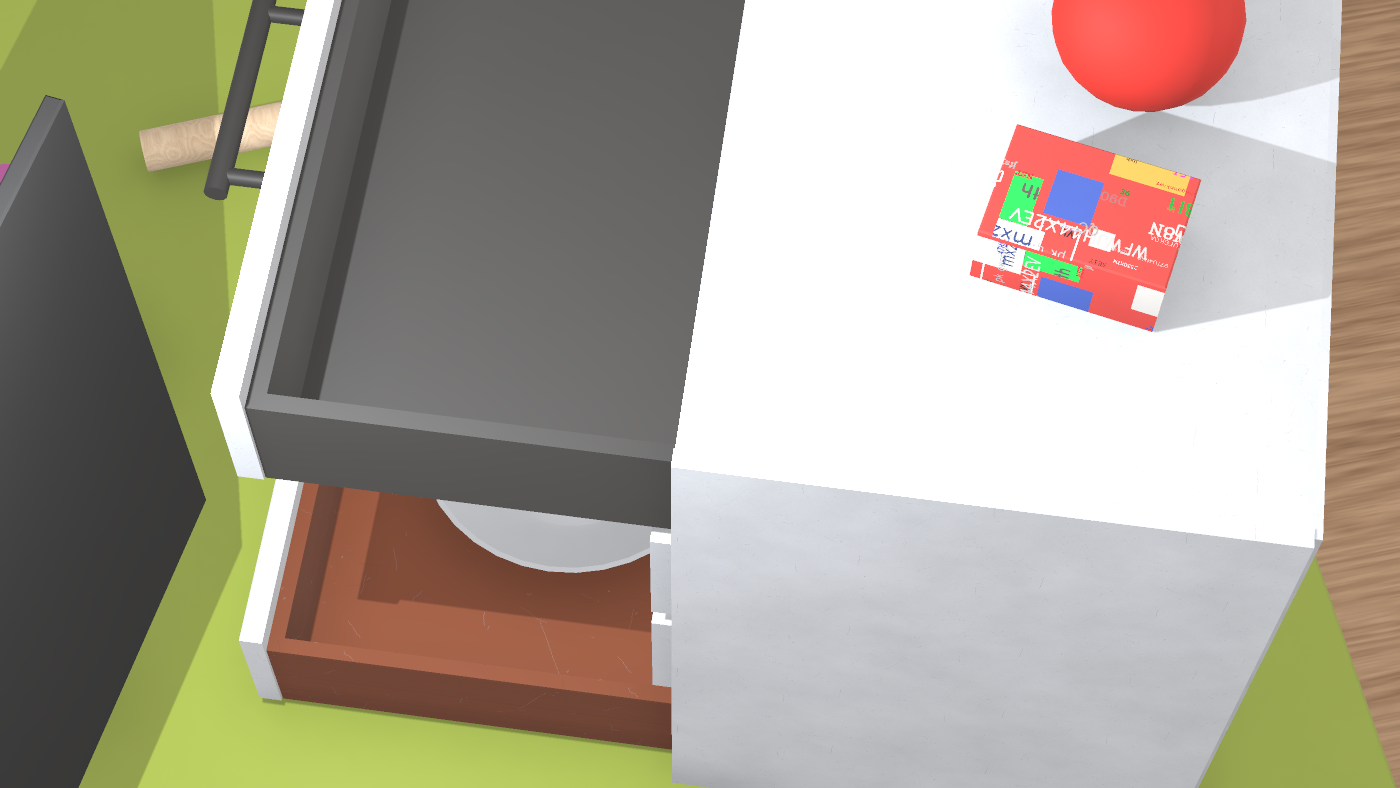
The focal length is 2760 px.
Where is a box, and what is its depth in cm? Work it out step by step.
Pixel: (1084, 227)
Endpoints: (990, 198), (1176, 255)
Apparent size = √((1176 - 990)² + (255 - 198)²) = 195 px
Real size ≈ 8.0 cm
Distance = focal length × real size / apparent size = 2760 × 8.0 / 195 = 113.2 cm
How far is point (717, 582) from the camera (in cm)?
122.6
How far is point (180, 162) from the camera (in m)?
1.631
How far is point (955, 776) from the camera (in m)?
1.402
